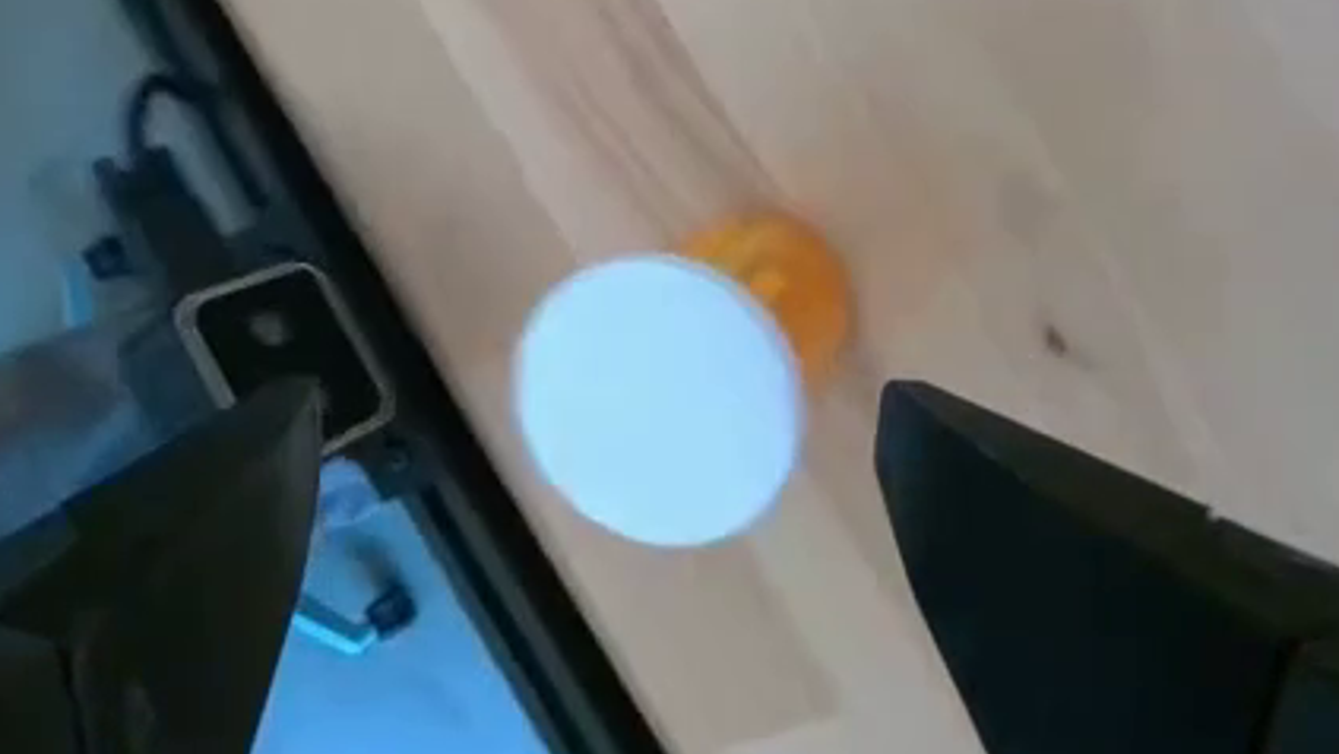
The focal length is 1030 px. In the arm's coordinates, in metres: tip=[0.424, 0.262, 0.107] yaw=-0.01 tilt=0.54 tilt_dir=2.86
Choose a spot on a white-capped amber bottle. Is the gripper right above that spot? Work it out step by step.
White-capped amber bottle: at (663, 388)
Where the gripper would land: (763, 308)
Gap right in the picture: about -0.014 m
Gap up in the picture: about -0.013 m
Picture right, in the arm's axes = (cos(yaw), sin(yaw)) = (cos(-0.01), sin(-0.01)) = (1.000, -0.010)
Picture up, in the arm's axes = (-sin(yaw), cos(yaw)) = (0.010, 1.000)
Move = gap right * picture right + gap up * picture up = -0.014 * (1.000, -0.010) + (-0.013) * (0.010, 1.000) = (-0.014, -0.013) m
Goal = tip + move = (0.424, 0.262) + (-0.014, -0.013) = (0.410, 0.249) m
Length of the move = sqrt((-0.014)^2 + (-0.013)^2) = 0.019 m
Lined up (within 0.02 m)? 0.019 < 0.02, so yes
